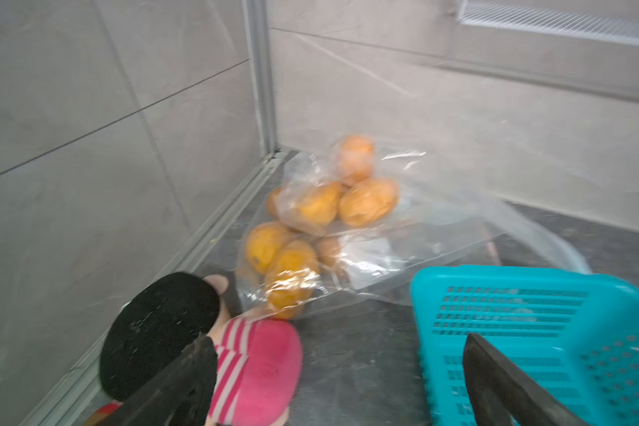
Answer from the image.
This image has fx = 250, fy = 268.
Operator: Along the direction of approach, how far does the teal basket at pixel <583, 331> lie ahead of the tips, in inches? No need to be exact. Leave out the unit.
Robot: 6
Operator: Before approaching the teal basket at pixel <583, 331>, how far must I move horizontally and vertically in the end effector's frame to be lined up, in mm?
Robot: right by 292, then down by 165
